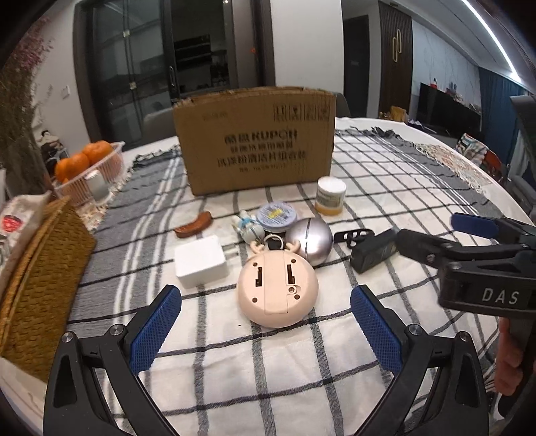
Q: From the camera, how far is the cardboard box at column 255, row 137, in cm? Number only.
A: 26.1
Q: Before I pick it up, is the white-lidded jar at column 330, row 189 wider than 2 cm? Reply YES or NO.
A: YES.
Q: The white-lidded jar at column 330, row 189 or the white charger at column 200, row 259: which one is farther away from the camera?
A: white-lidded jar
